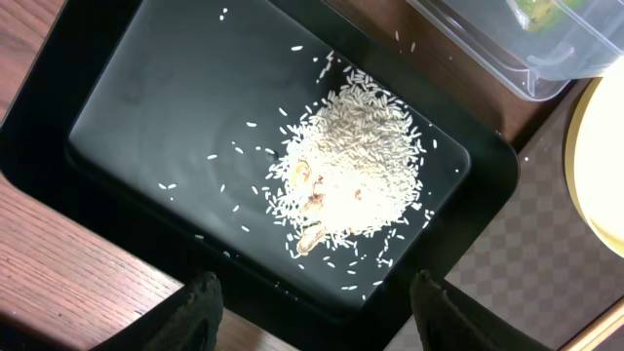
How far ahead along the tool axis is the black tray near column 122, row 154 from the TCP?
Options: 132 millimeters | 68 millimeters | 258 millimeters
132 millimeters

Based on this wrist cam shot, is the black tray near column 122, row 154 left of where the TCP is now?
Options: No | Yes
Yes

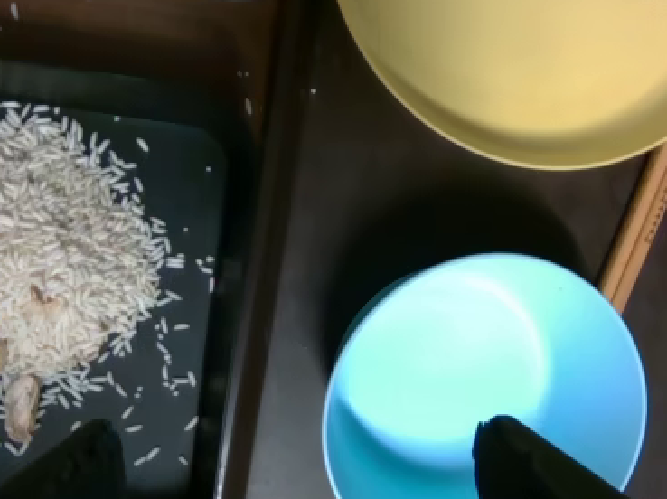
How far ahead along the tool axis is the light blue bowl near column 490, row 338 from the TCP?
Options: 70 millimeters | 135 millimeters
135 millimeters

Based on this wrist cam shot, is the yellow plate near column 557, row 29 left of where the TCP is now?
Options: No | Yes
No

